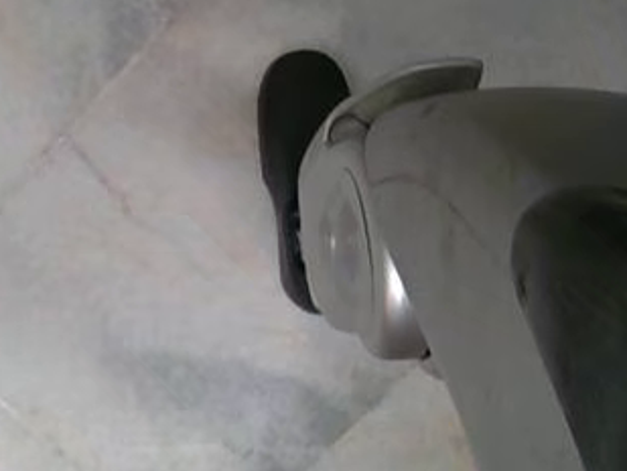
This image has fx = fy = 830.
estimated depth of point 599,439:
9.1 centimetres
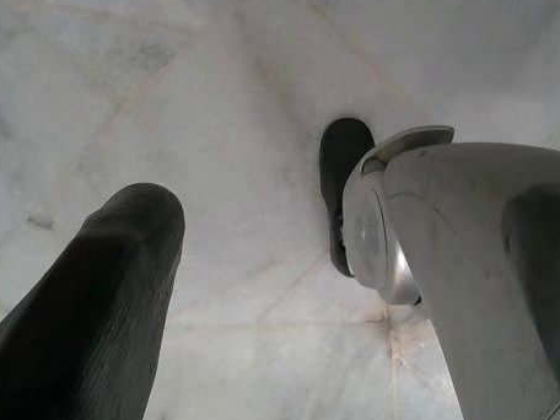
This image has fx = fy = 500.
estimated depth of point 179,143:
58.4 centimetres
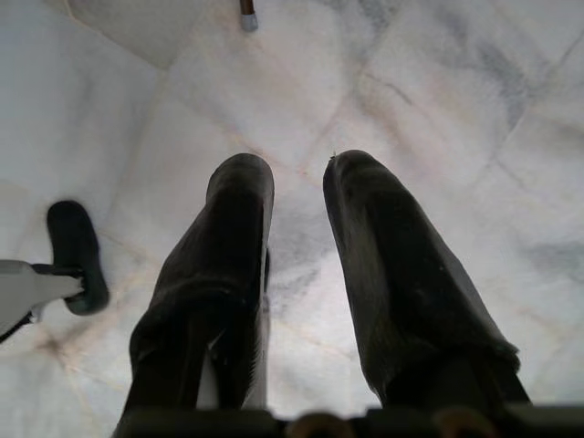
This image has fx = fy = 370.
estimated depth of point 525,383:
66.4 centimetres
